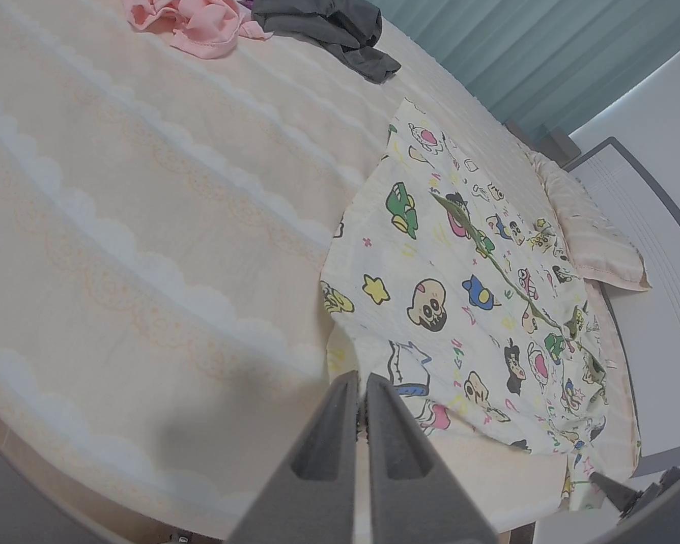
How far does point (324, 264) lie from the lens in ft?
0.540

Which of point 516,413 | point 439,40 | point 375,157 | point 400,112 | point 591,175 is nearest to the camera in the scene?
point 516,413

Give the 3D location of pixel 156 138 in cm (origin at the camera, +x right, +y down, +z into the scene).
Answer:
(-11.8, -8.0, 13.4)

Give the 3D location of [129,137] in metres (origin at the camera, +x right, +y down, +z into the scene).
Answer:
(-0.131, -0.077, 0.124)

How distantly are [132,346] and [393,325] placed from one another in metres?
0.138

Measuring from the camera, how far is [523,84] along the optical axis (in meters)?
1.077

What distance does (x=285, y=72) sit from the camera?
0.774ft

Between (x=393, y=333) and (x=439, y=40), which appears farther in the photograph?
(x=439, y=40)

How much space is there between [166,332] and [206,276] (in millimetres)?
33

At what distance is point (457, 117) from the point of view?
0.533 m

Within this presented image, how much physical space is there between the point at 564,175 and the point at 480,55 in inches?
32.17

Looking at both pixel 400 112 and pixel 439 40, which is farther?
pixel 439 40

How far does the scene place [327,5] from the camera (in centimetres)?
29.8

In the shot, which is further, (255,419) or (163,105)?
(163,105)

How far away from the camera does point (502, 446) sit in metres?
0.171

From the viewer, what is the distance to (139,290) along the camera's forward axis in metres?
0.105

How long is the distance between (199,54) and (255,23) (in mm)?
113

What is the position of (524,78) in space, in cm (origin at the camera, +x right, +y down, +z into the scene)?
(105.3, -109.0, 104.7)

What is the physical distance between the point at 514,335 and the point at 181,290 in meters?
0.303

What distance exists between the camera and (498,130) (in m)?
0.865

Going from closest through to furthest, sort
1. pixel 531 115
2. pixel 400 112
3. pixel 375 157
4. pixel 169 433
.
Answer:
1. pixel 169 433
2. pixel 375 157
3. pixel 400 112
4. pixel 531 115

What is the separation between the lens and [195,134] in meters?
0.151

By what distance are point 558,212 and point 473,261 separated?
75.3cm
